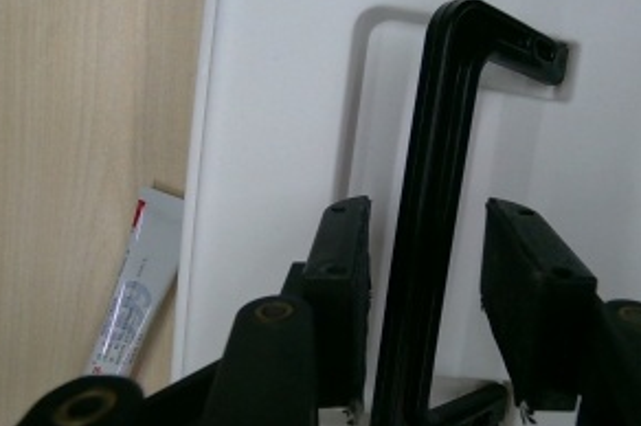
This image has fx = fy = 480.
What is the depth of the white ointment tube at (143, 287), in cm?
23.0
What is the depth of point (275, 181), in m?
0.12
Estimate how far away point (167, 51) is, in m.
0.24
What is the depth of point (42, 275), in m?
0.25
